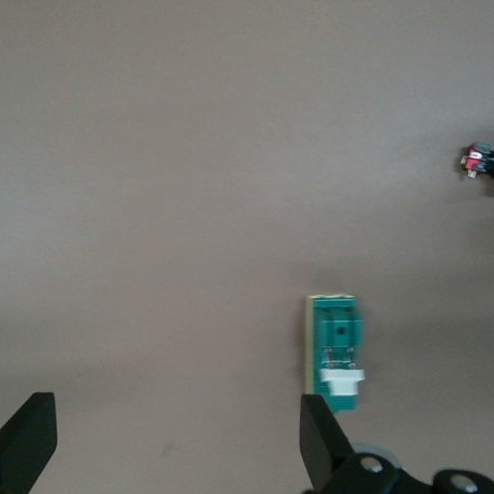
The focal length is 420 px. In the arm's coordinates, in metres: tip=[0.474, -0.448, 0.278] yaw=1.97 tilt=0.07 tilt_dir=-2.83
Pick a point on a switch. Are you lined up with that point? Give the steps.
Switch: at (333, 352)
Spot straight below the gripper: (193, 312)
Error right in the picture ~ 0.139 m
Error up in the picture ~ -0.035 m
Picture right, in the arm's axes = (cos(yaw), sin(yaw)) = (cos(1.97), sin(1.97)) = (-0.389, 0.921)
Picture up, in the arm's axes = (-sin(yaw), cos(yaw)) = (-0.921, -0.389)
Move = error right * picture right + error up * picture up = 0.139 * (-0.389, 0.921) + (-0.035) * (-0.921, -0.389) = (-0.022, 0.142) m
New position = tip + move = (0.474, -0.448) + (-0.022, 0.142) = (0.452, -0.306) m
Distance to move = sqrt((-0.022)**2 + 0.142**2) = 0.144 m
Lined up (within 0.02 m)? 0.144 >= 0.02, so no
